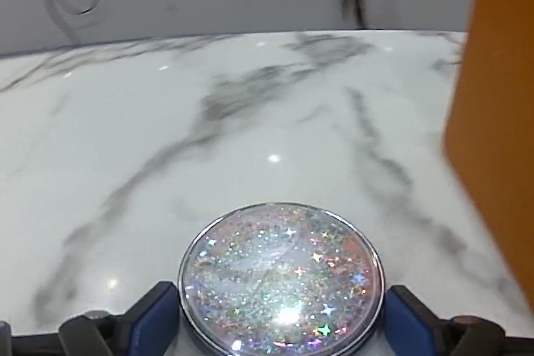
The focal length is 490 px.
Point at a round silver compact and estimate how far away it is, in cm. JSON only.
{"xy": [281, 286], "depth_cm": 13.2}
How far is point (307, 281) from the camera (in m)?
0.13
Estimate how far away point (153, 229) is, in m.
0.19
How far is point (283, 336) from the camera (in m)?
0.12
